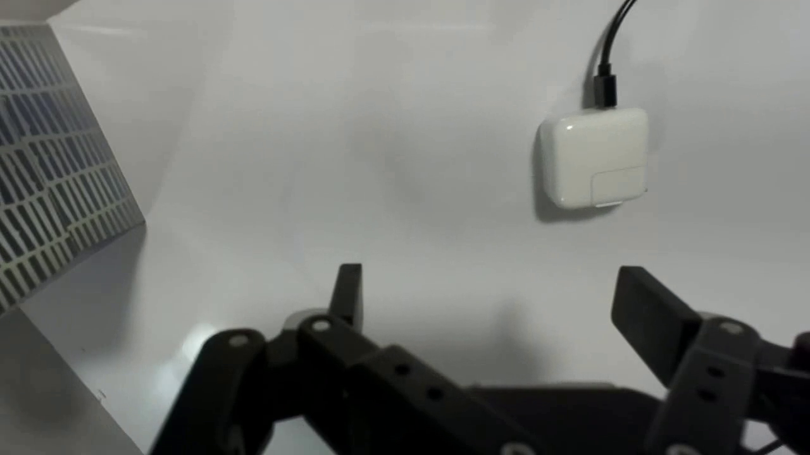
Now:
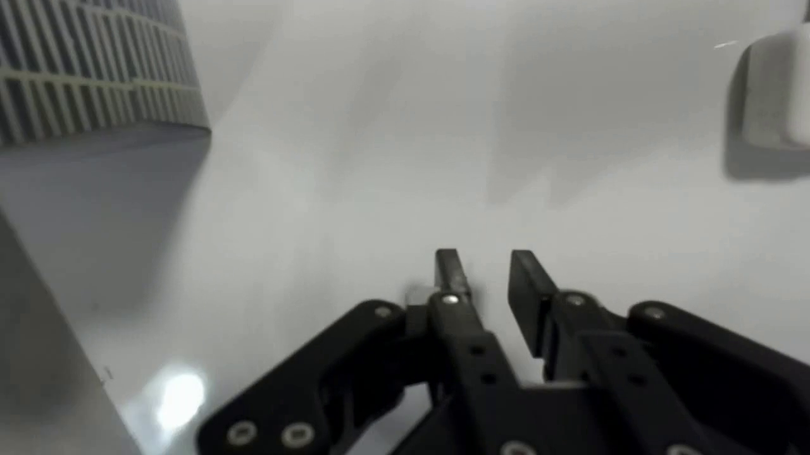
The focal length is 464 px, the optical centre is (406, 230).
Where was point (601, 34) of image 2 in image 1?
[428, 125]
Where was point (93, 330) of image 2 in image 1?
[85, 363]
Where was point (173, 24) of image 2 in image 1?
[97, 161]
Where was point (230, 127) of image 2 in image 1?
[158, 216]
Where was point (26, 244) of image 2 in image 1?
[25, 310]
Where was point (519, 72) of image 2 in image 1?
[369, 159]
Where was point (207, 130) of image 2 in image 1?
[140, 222]
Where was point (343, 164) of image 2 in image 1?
[247, 236]
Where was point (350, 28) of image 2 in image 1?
[235, 137]
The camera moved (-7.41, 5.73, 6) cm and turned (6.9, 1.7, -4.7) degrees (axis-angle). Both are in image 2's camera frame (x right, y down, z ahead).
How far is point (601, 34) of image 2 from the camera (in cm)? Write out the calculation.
In image 1: (428, 125)
Lens distortion: small
With the camera's turn undone = (428, 125) rotated by (-6.9, -1.7, 4.7) degrees = (420, 184)
Parallax in x = 420 - 601 = -181 px
Pixels from centre = 420 - 406 = 14 px
Depth = (focal length · move right - pixels from centre · move ahead) / parallax = (464 · (-7.41) - 14 · 6) / (-181) = (-3438.24 - 84) / (-181) = -3522.24 / (-181) = 19.5 cm
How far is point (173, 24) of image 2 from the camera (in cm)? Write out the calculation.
In image 1: (97, 161)
Lens distortion: small
With the camera's turn undone = (97, 161) rotated by (-6.9, -1.7, 4.7) degrees = (86, 191)
Parallax in y = 191 - 24 = 167 px
Pixels from centre = 191 - 230 = -39 px
Depth = (focal length · move down - pixels from centre · move ahead) / parallax = (464 · 5.73 - (-39) · 6) / 167 = (2658.72 - (-234)) / 167 = 2892.72 / 167 = 17.3 cm
